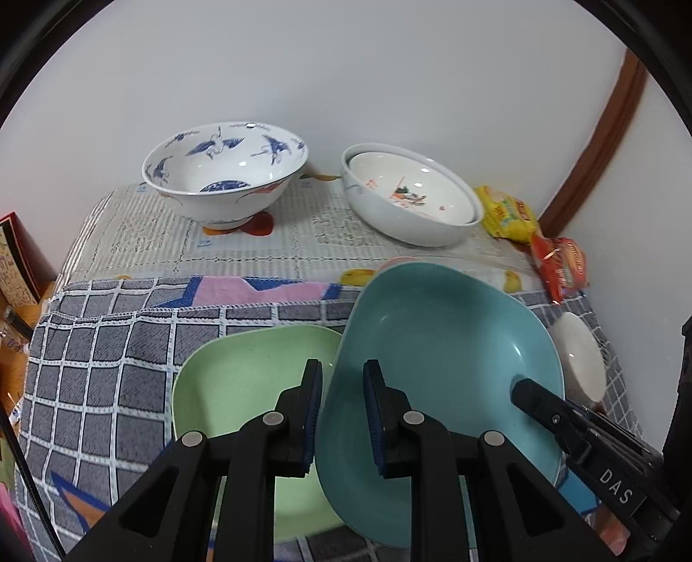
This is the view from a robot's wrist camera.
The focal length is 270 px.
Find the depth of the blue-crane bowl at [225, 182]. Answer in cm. About 29.4 centimetres.
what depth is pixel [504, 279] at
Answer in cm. About 32.9 centimetres.
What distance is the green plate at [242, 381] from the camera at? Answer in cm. About 17.8 centimetres.
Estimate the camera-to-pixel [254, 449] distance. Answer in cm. About 6.2 centimetres.
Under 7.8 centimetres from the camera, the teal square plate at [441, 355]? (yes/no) No.
